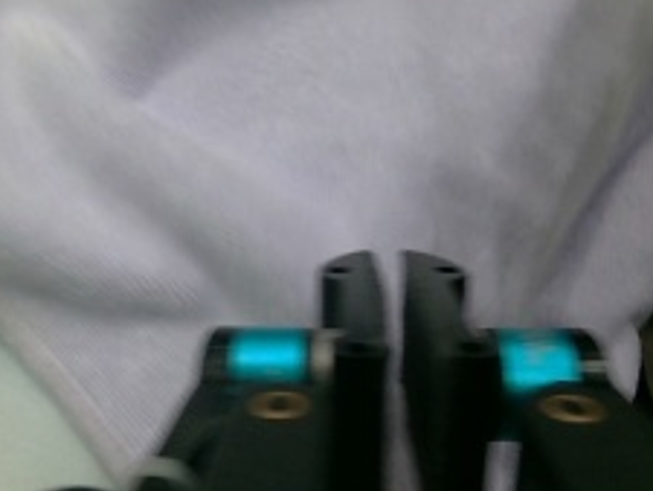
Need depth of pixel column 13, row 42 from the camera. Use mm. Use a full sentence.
Pixel column 13, row 42 is at a depth of 164 millimetres.
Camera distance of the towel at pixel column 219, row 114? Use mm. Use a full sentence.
The distance from the camera to the towel at pixel column 219, row 114 is 160 millimetres.
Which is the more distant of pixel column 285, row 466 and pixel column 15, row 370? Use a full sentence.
In this photo, of pixel column 285, row 466 and pixel column 15, row 370, the more distant one is pixel column 15, row 370.
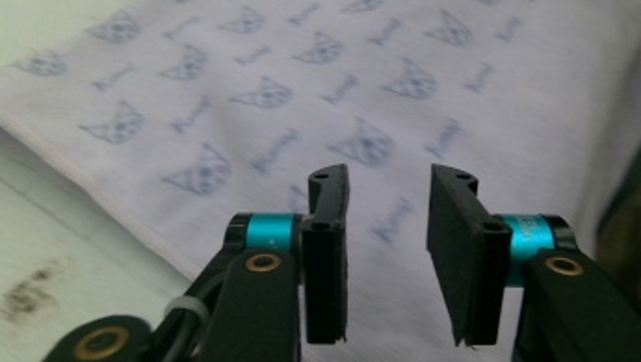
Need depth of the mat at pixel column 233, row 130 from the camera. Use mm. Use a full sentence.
The mat at pixel column 233, row 130 is at a depth of 218 millimetres.
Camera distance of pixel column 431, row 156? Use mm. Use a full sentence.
The distance from the camera to pixel column 431, row 156 is 198 millimetres.
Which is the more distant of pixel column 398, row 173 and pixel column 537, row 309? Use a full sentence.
In this photo, of pixel column 398, row 173 and pixel column 537, row 309, the more distant one is pixel column 398, row 173.
